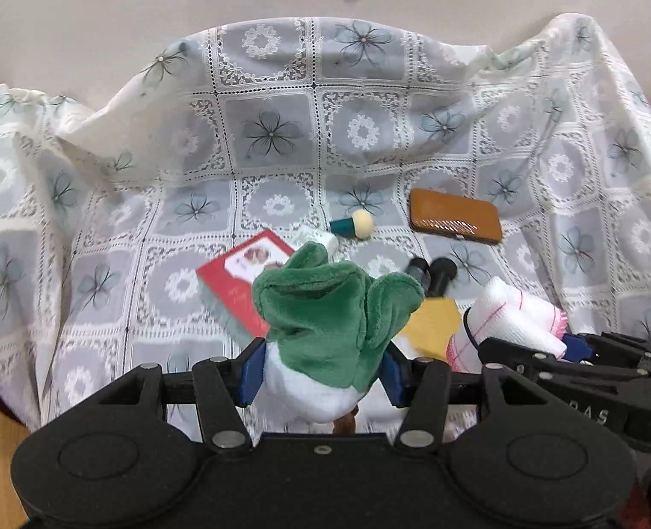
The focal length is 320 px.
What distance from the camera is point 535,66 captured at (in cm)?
31.7

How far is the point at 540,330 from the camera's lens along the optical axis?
153mm

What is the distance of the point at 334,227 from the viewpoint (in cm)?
39.7

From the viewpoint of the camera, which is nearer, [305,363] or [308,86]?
[305,363]

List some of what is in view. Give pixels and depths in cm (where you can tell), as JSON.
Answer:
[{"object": "brown case", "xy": [456, 215], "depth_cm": 43.6}, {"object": "teal sponge applicator", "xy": [356, 224], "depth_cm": 39.6}, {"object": "yellow box", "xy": [433, 321], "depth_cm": 30.4}, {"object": "red box", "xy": [240, 286], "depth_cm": 27.9}, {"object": "lace flower-patterned cover", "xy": [279, 132]}]

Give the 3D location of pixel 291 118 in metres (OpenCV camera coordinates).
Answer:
(-0.040, -0.175, 0.354)

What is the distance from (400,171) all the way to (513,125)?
0.634 ft

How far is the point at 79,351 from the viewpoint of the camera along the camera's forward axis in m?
0.259

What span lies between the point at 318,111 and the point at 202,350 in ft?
0.989

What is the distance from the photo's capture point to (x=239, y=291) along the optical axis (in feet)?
0.902

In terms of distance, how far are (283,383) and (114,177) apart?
427 mm

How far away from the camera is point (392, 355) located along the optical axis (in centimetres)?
11.1

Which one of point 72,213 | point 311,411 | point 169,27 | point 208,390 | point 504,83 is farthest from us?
point 504,83

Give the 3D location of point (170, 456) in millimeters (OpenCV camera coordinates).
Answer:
(-30, 36, 48)

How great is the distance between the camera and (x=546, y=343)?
0.478ft

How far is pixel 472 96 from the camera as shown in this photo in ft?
1.226

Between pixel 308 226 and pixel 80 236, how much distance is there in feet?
1.078

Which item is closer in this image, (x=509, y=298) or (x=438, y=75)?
(x=509, y=298)
